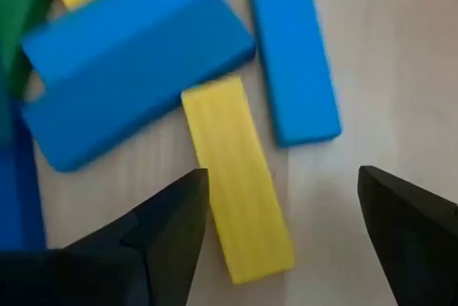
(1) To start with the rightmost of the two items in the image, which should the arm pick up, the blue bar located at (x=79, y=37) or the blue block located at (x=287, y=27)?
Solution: the blue block
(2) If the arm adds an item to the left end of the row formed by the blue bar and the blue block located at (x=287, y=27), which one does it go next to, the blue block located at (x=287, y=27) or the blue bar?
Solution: the blue bar
